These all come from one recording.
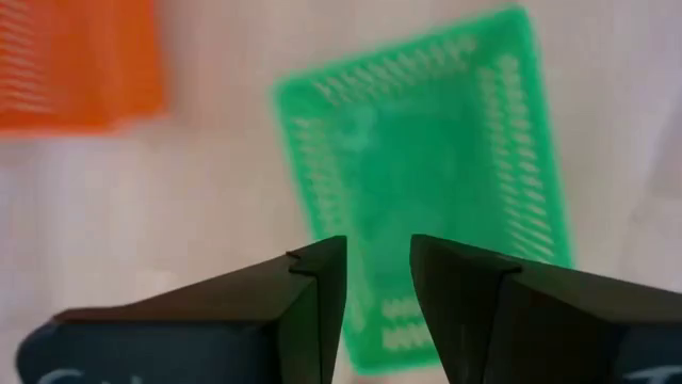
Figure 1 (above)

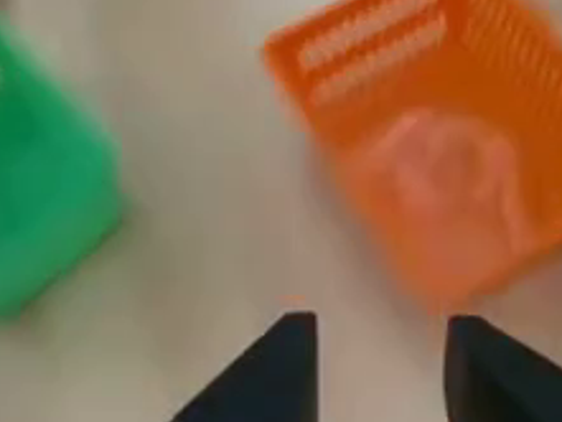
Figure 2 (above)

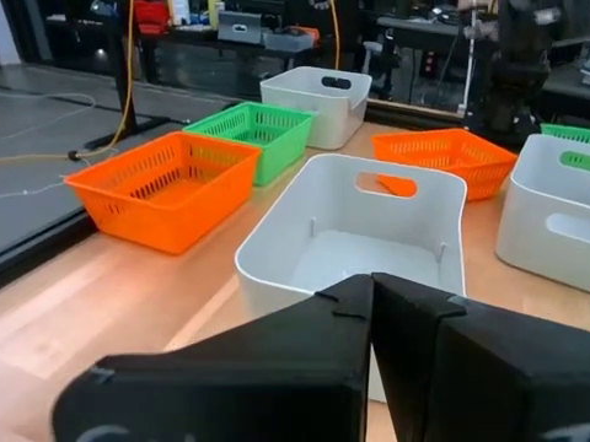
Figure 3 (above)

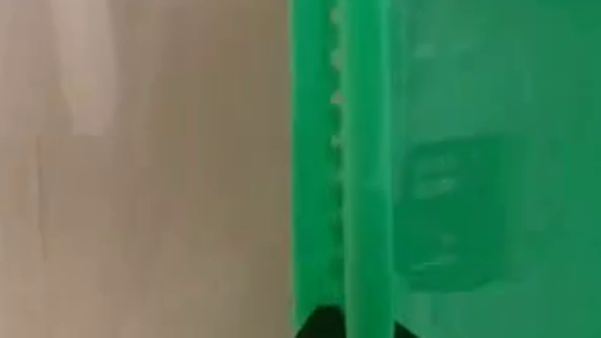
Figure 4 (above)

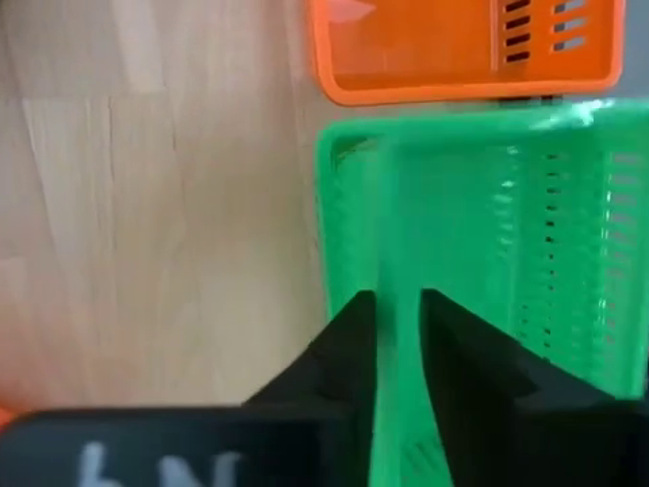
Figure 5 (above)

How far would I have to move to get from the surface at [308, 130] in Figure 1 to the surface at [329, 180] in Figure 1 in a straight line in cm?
3.0
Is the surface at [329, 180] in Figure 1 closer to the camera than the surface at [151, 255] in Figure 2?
Yes.
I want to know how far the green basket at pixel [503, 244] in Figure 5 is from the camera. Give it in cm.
18.4
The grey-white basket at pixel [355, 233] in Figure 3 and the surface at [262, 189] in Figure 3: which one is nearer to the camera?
grey-white basket at pixel [355, 233] in Figure 3
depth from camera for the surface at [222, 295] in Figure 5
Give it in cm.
18.4
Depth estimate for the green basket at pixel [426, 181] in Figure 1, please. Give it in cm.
18.6
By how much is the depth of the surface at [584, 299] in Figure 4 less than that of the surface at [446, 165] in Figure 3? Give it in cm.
38.3
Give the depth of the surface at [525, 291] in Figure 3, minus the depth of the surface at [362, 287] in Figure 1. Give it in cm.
14.1
